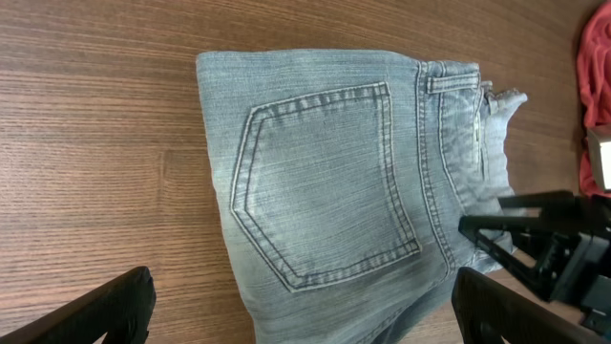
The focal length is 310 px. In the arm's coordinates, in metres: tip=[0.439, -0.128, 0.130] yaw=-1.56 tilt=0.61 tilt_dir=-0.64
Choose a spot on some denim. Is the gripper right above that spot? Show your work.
Denim: at (355, 134)
Spot straight below the gripper: (229, 222)
Offset right in the image ≈ 0.101 m
Offset up in the image ≈ 0.069 m
Image right, in the arm's axes = (cos(yaw), sin(yaw)) = (cos(-1.56), sin(-1.56)) = (0.011, -1.000)
Image up, in the arm's axes = (-sin(yaw), cos(yaw)) = (1.000, 0.011)
Move = offset right × image right + offset up × image up = 0.101 × (0.011, -1.000) + 0.069 × (1.000, 0.011) = (0.070, -0.100) m
Target = tip + move = (0.439, -0.128) + (0.070, -0.100) = (0.509, -0.228) m
Distance to move = √(0.070² + (-0.100)²) = 0.122 m
Lined up (within 0.02 m)? 0.122 ≥ 0.02, so no
